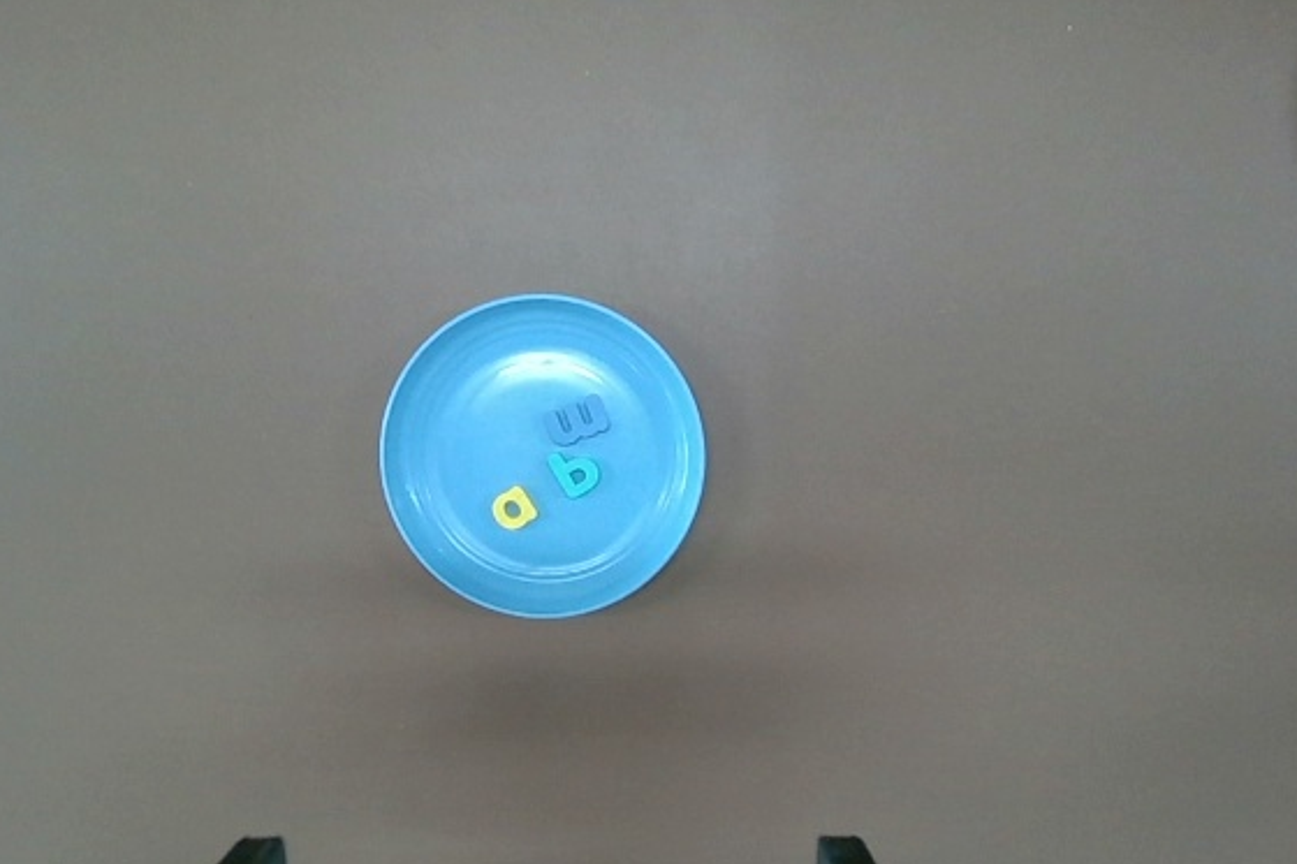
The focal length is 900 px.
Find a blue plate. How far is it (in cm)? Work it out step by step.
Position in the image: (545, 450)
Opposite edges: (427, 341), (657, 570)
Size in pixels = √((657 - 427)² + (570 - 341)²) = 325 px
True size ≈ 19.6 cm
Depth = focal length × true size / size in pixels = 900 × 19.6 / 325 = 54.3 cm
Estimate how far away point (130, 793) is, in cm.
60.9
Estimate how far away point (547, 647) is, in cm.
59.1
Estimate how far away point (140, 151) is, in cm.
53.7
